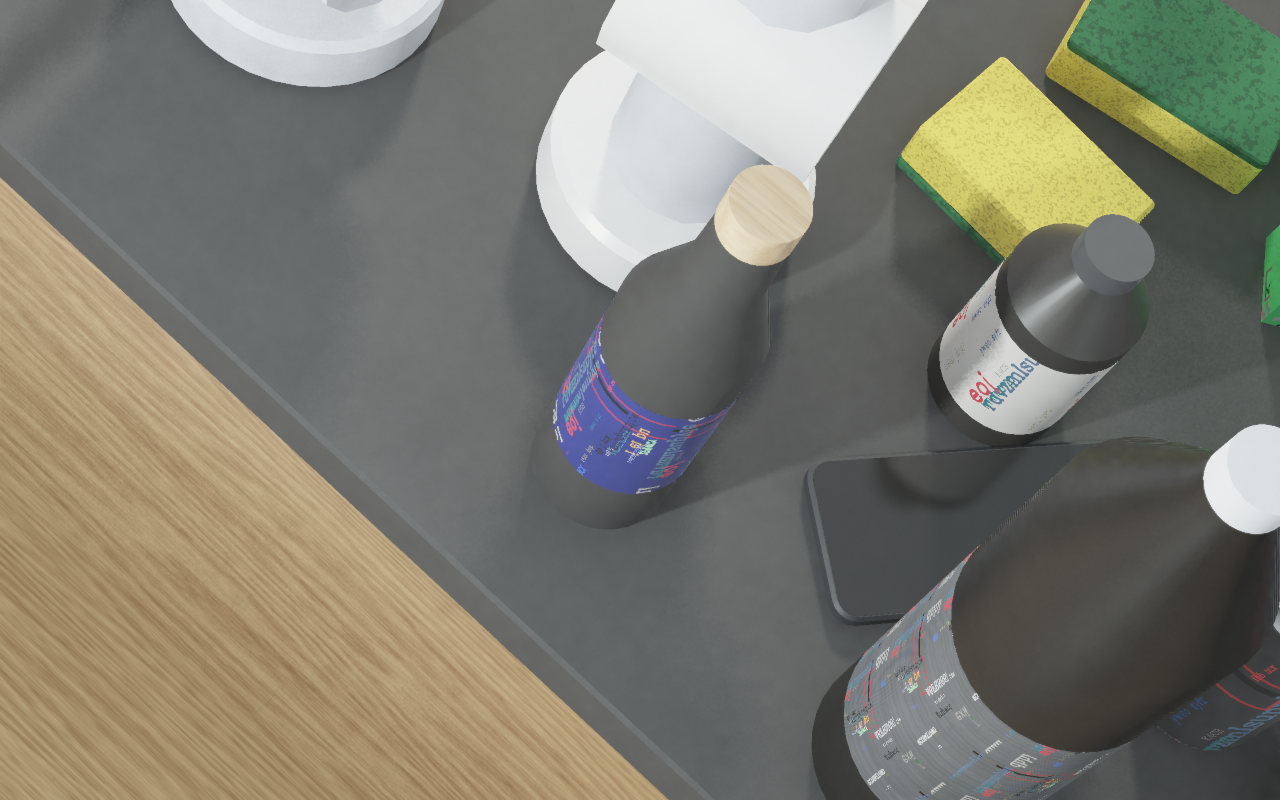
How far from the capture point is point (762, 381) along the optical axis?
1138 millimetres

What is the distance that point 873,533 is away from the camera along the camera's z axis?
1113mm

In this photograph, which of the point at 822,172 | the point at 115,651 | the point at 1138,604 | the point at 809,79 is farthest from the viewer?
the point at 115,651

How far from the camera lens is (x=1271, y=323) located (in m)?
1.219

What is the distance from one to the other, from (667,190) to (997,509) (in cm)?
19.7

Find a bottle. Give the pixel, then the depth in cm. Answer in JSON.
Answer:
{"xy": [1066, 628], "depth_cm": 86.4}

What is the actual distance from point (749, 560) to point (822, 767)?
3.67 inches

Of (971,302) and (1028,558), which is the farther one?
(971,302)

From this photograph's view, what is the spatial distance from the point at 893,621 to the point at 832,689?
0.048 metres

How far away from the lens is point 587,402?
1016 millimetres

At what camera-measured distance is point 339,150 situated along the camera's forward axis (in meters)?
1.129

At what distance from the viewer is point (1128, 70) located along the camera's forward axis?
3.996 feet

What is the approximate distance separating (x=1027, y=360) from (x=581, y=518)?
0.194 m

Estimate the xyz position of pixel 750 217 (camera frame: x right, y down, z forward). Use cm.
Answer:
(3.7, -6.1, 89.5)

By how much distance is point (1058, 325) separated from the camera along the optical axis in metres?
1.069

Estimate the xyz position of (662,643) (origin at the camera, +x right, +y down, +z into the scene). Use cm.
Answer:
(0.9, 9.9, 107.7)

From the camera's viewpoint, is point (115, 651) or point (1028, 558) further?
point (115, 651)

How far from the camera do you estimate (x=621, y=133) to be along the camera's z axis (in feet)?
3.629
